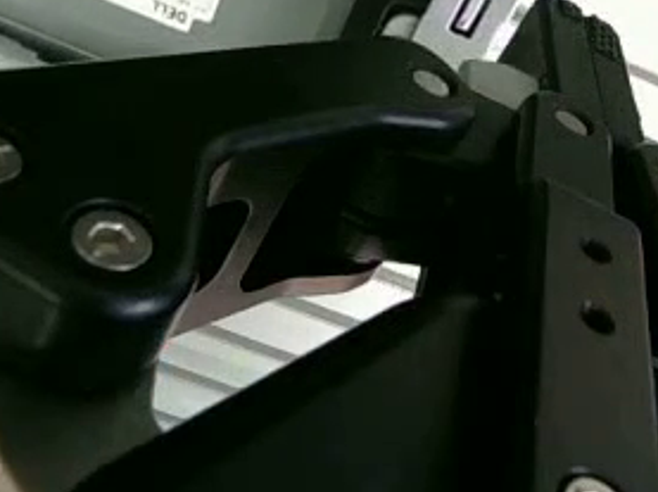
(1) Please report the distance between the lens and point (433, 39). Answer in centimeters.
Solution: Around 20.2 centimeters.
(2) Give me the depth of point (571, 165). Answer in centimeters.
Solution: Around 10.8 centimeters.
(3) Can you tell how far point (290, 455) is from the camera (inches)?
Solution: Around 2.8 inches.
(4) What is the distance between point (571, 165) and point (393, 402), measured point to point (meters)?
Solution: Around 0.043 meters.
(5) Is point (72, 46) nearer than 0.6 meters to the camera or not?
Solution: Yes.
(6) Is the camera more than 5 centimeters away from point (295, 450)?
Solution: Yes.
